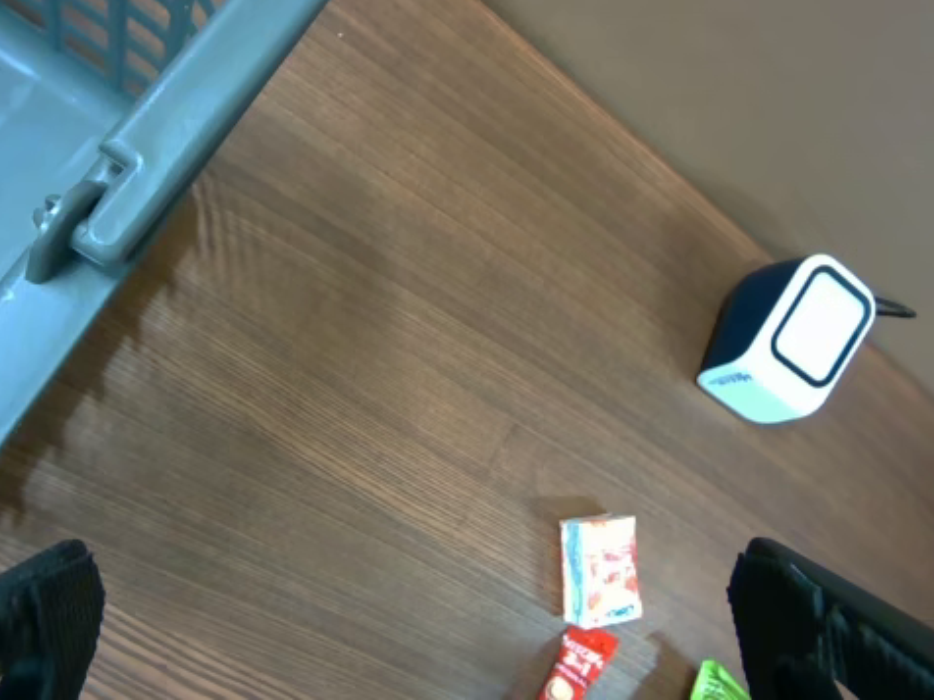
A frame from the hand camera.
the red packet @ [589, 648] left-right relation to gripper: right
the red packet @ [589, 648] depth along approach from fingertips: 239 millimetres
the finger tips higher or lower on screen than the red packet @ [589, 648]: higher
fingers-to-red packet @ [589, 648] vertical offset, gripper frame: down: 315 millimetres
